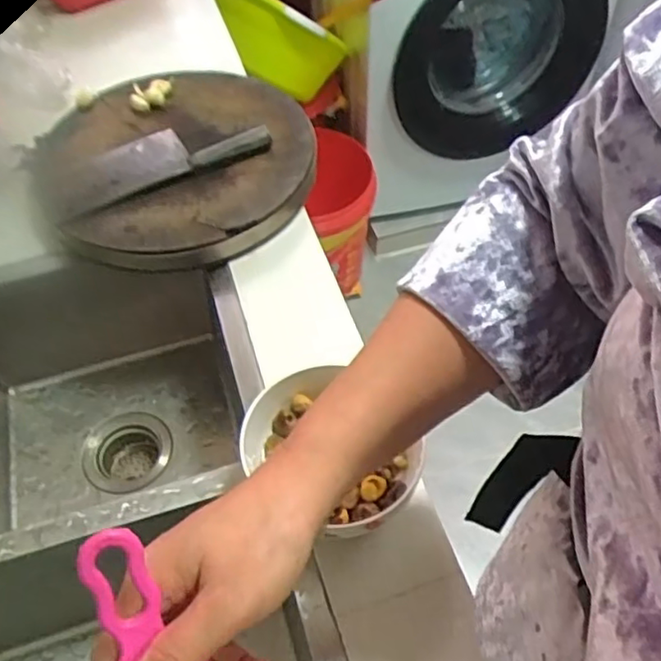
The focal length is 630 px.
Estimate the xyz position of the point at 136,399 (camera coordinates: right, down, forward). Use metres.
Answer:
(-0.255, 0.091, 0.828)

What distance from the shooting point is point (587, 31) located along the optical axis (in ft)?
4.776

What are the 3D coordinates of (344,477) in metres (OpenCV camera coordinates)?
(0.006, 0.070, 0.298)

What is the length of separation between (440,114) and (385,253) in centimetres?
40.0

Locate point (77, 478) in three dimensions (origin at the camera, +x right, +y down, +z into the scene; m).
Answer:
(-0.309, 0.181, 0.771)

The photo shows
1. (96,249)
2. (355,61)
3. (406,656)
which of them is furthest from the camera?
(355,61)

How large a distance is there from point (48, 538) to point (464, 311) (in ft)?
1.389

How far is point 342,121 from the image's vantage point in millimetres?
1481

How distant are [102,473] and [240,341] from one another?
276 mm

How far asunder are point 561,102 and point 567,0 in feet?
0.835

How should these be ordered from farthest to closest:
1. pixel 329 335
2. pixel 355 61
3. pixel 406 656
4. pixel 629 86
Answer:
pixel 355 61
pixel 329 335
pixel 406 656
pixel 629 86

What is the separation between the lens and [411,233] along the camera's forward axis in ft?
5.715

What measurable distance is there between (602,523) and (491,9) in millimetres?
1396

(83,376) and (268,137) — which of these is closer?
(268,137)

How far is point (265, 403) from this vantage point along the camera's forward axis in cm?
56.0

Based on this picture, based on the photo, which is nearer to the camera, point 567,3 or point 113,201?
point 113,201

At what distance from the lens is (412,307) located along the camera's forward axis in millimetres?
331

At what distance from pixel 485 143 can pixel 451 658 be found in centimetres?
131.5

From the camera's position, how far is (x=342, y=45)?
4.326 feet

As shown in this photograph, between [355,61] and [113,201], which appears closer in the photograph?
[113,201]

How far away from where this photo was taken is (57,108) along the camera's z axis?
0.863m

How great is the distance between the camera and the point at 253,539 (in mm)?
275

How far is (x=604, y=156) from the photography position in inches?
10.96
